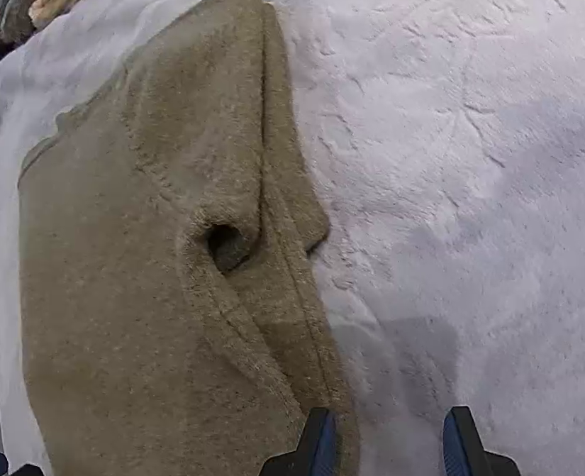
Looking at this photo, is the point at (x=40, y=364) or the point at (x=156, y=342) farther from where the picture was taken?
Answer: The point at (x=40, y=364).
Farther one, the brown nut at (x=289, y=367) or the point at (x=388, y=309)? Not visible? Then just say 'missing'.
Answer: missing
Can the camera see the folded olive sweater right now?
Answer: Yes.
